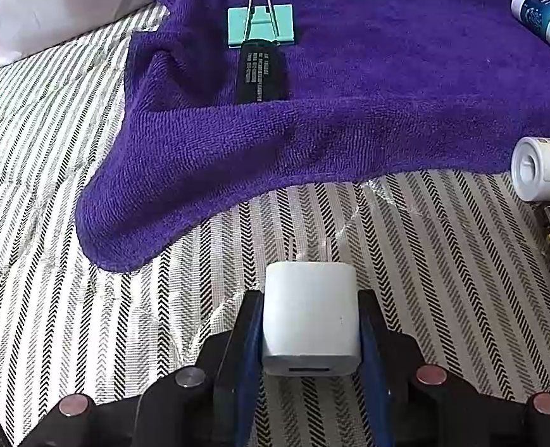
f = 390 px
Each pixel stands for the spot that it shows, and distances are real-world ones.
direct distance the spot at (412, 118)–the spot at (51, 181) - 17 cm
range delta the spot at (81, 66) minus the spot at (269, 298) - 14 cm
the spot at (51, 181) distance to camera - 18 cm
